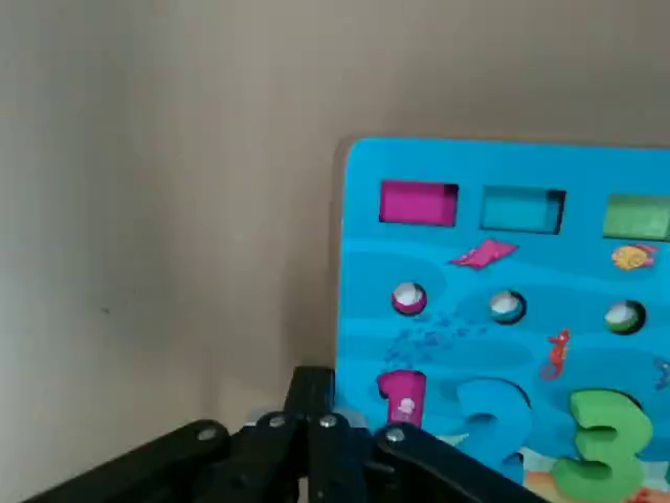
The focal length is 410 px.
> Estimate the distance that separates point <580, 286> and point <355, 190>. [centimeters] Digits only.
7.6
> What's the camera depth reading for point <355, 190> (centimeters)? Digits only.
12.4
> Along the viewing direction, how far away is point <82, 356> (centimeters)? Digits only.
17.0
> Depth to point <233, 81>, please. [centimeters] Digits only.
13.7
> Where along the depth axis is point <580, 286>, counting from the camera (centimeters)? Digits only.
12.4
